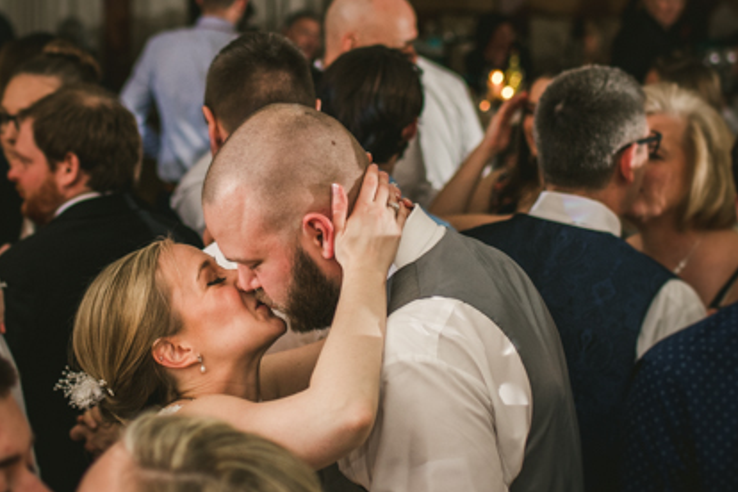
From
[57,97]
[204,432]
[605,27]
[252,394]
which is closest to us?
[204,432]

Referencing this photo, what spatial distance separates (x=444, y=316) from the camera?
1.53 metres

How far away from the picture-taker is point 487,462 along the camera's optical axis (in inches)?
57.4

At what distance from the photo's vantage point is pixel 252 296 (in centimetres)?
170

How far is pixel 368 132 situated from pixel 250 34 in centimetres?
37

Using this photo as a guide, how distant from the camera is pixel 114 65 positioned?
8.63m

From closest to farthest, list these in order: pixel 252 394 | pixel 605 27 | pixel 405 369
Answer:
pixel 405 369 → pixel 252 394 → pixel 605 27

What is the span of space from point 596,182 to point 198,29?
267 centimetres

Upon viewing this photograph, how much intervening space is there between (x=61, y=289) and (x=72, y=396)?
77cm

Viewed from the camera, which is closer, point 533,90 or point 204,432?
point 204,432

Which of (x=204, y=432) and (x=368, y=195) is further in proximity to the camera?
(x=368, y=195)

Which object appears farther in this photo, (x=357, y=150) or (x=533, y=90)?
(x=533, y=90)

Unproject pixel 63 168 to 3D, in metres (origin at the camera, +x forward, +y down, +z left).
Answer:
(2.65, -0.19, 0.76)

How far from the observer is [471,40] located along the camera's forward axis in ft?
27.2

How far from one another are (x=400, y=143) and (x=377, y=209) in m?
1.11

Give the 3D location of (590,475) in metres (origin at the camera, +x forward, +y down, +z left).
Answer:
(2.18, 0.45, -0.43)

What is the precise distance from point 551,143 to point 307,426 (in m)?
1.24

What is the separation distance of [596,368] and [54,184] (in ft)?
4.55

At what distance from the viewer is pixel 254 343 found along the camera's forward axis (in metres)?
1.68

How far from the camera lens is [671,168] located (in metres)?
2.84

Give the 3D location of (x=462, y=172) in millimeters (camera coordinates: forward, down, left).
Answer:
(3204, -213, -266)

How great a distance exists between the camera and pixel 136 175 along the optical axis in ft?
9.13

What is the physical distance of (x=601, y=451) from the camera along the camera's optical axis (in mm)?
2172
